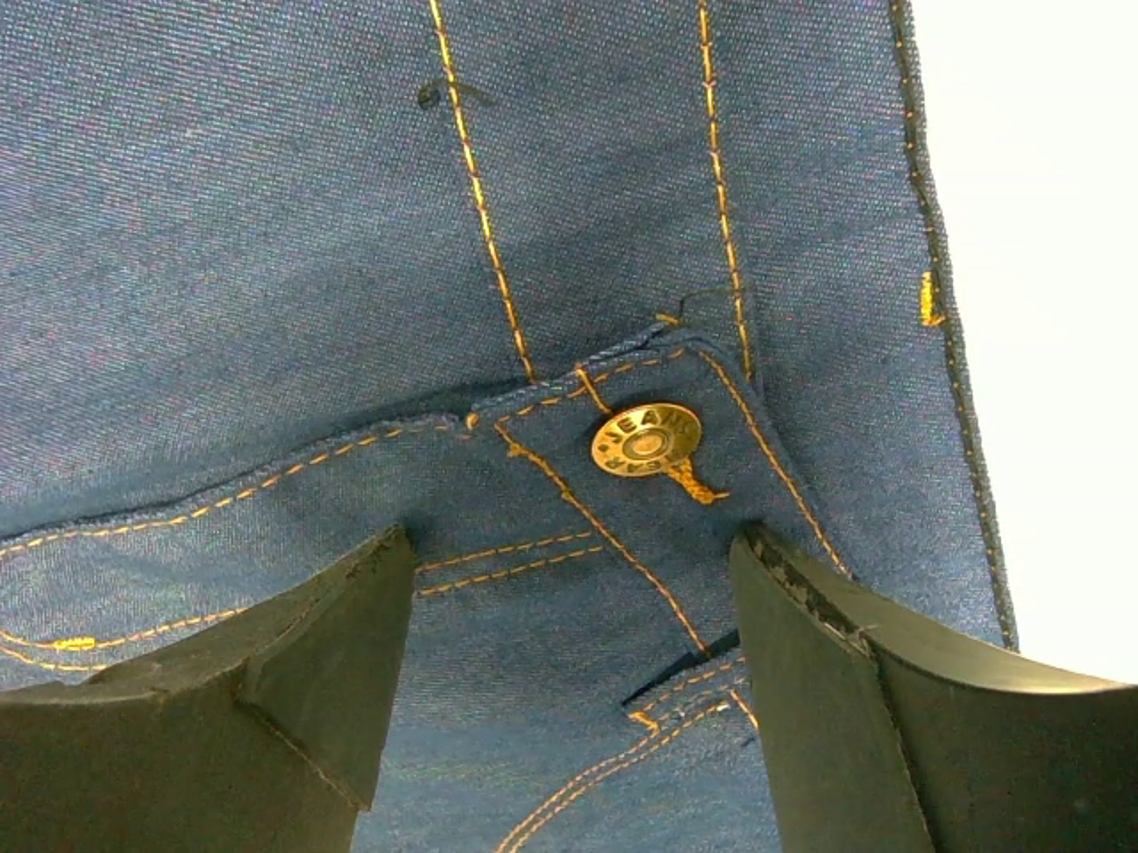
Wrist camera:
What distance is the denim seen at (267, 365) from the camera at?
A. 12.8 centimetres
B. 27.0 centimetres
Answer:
A
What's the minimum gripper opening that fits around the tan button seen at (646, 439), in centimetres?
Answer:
1.9 centimetres
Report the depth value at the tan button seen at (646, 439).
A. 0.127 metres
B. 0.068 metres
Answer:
A
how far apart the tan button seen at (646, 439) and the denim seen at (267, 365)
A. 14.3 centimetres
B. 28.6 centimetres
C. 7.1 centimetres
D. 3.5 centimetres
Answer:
C
